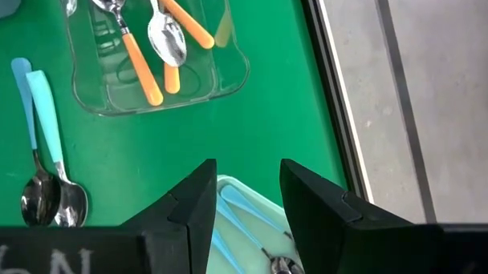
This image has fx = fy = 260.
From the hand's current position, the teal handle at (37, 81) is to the left.
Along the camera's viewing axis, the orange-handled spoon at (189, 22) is 33.9 cm out.
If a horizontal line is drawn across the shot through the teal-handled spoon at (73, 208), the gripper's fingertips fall above it.
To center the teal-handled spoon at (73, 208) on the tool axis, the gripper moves 19.2 cm left and 13.8 cm down.
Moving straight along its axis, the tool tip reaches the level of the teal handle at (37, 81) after 20.7 cm.
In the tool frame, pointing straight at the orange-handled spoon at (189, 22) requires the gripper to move up.
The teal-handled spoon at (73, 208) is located 28.1 cm from the end effector's fingertips.
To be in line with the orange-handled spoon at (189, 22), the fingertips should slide 6.4 cm left.
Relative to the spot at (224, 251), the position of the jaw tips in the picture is higher.
